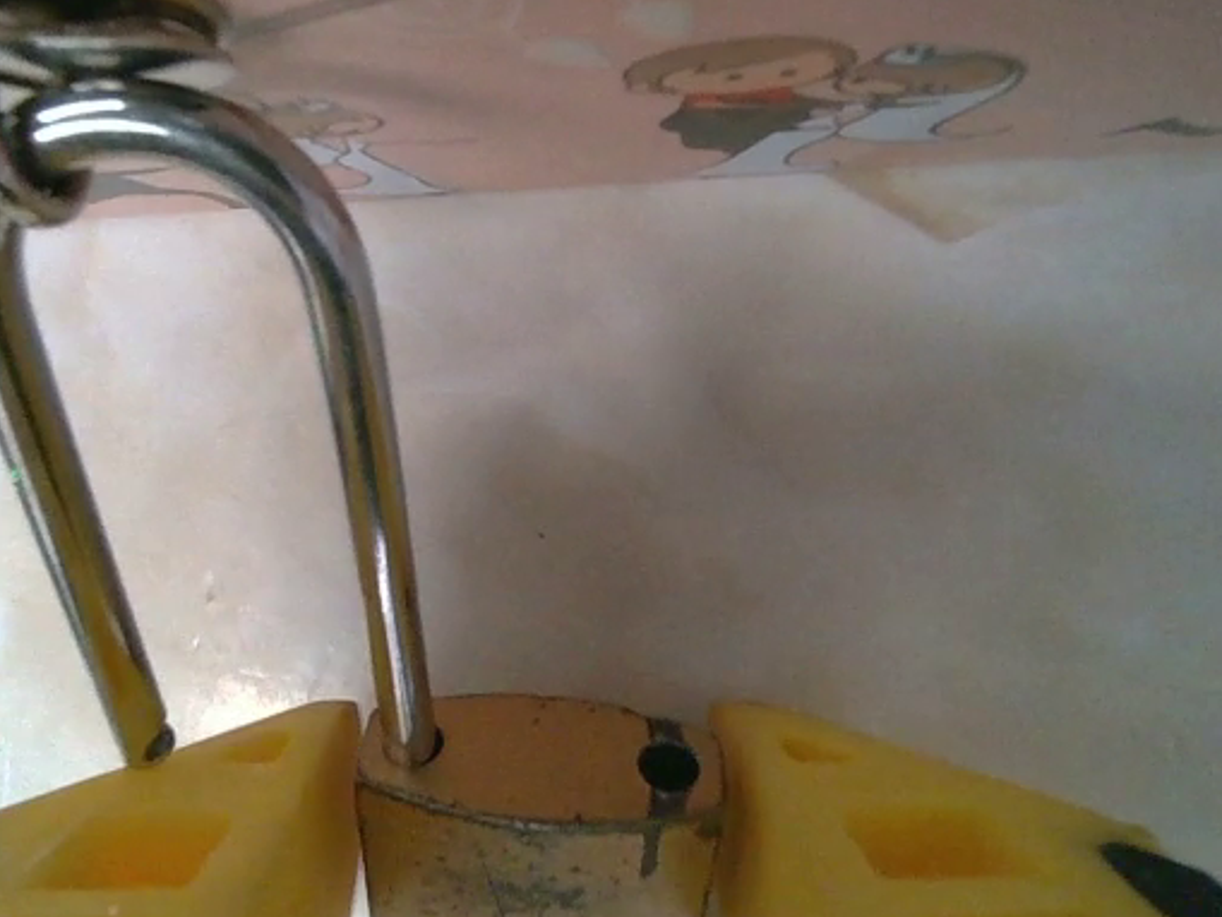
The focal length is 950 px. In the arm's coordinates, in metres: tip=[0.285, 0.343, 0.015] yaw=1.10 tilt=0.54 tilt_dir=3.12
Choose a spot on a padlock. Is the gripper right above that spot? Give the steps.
Padlock: pixel (534, 853)
Going straight down, the gripper lands at: (537, 748)
Offset right in the picture ≈ 0.005 m
Offset up in the picture ≈ -0.002 m
Picture right, in the arm's axes = (cos(yaw), sin(yaw)) = (cos(1.10), sin(1.10)) = (0.454, 0.891)
Picture up, in the arm's axes = (-sin(yaw), cos(yaw)) = (-0.891, 0.454)
Move = offset right × picture right + offset up × picture up = 0.005 × (0.454, 0.891) + (-0.002) × (-0.891, 0.454) = (0.004, 0.004) m
Target = tip + move = (0.285, 0.343) + (0.004, 0.004) = (0.289, 0.347) m
Length of the move = √(0.004² + 0.004²) = 0.006 m
Lined up (within 0.02 m)? 0.006 < 0.02, so yes
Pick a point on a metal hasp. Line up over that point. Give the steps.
Metal hasp: pixel (18, 13)
Going straight down, the gripper lands at: (537, 748)
Offset right in the picture ≈ -0.008 m
Offset up in the picture ≈ 0.051 m
Picture right, in the arm's axes = (cos(yaw), sin(yaw)) = (cos(1.10), sin(1.10)) = (0.454, 0.891)
Picture up, in the arm's axes = (-sin(yaw), cos(yaw)) = (-0.891, 0.454)
Move = offset right × picture right + offset up × picture up = -0.008 × (0.454, 0.891) + 0.051 × (-0.891, 0.454) = (-0.049, 0.016) m
Target = tip + move = (0.285, 0.343) + (-0.049, 0.016) = (0.236, 0.359) m
Length of the move = √((-0.049)² + 0.016²) = 0.052 m
Lined up already (within 0.02 m)? 0.052 ≥ 0.02, so no
